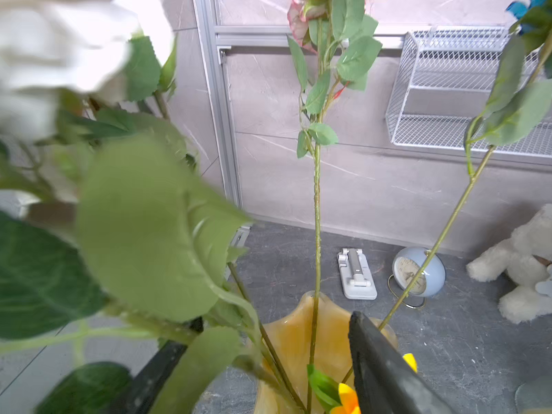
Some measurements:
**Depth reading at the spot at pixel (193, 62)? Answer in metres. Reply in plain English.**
The z-distance from the camera to the spot at pixel (193, 62) is 0.432m.

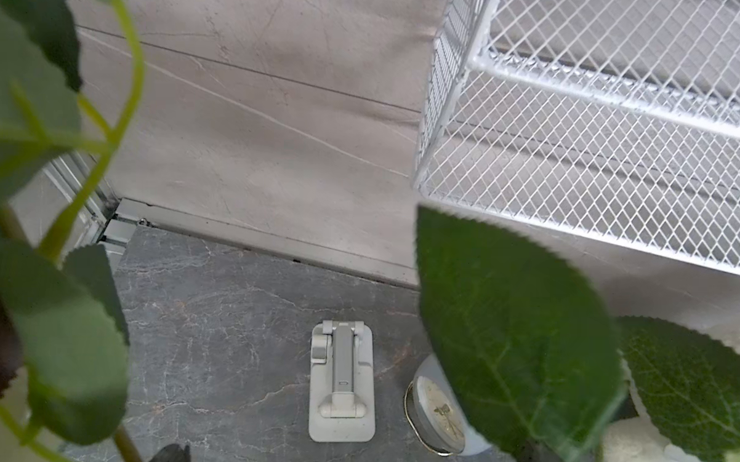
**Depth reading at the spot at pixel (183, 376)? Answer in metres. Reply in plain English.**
The z-distance from the camera to the spot at pixel (183, 376) is 0.412m.

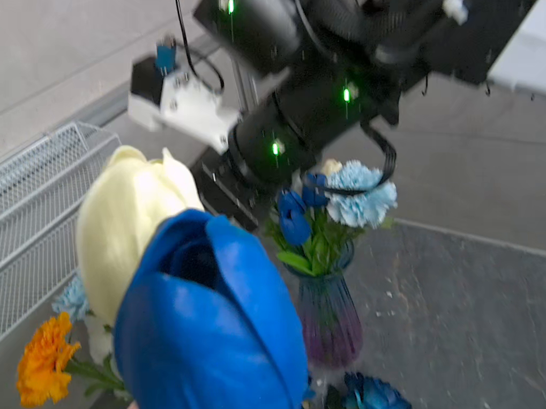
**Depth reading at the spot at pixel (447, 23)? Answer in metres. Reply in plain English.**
The z-distance from the camera to the spot at pixel (447, 23) is 0.186m.

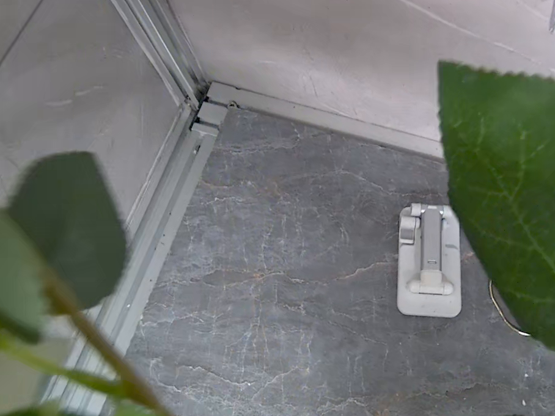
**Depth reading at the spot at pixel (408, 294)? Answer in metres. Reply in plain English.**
The z-distance from the camera to the spot at pixel (408, 294) is 0.399m.

